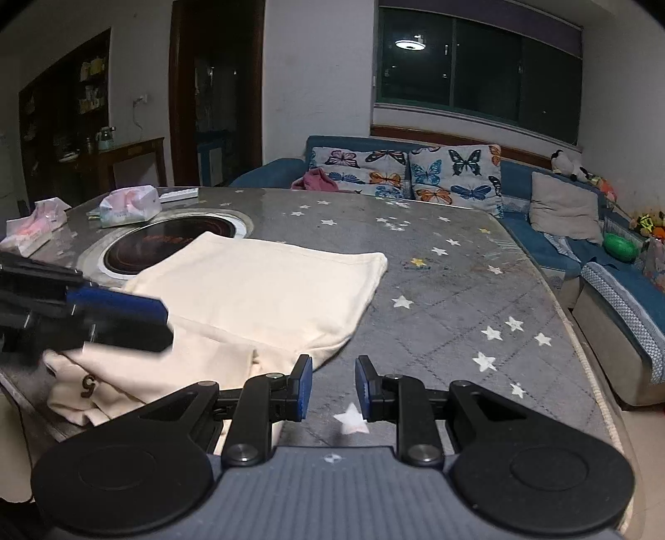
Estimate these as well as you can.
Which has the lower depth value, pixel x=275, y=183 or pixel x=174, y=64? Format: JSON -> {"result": "pixel x=275, y=183"}
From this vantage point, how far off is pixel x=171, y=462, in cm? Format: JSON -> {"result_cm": 5}
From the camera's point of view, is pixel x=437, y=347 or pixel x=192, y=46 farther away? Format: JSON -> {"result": "pixel x=192, y=46"}
